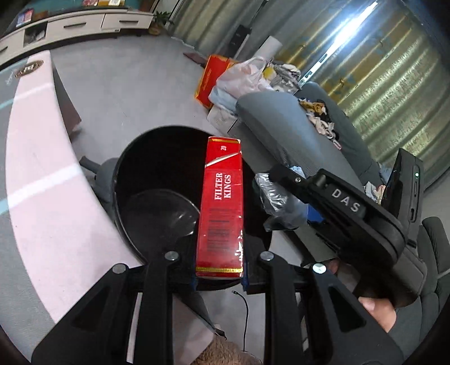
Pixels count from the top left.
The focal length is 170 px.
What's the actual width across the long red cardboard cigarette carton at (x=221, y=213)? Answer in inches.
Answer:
0.9
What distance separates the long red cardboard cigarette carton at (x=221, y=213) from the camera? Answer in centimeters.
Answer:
9.2
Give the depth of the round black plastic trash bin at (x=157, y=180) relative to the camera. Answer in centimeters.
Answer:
33.5
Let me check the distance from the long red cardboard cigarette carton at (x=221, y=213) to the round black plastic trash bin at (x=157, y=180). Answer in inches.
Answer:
10.7
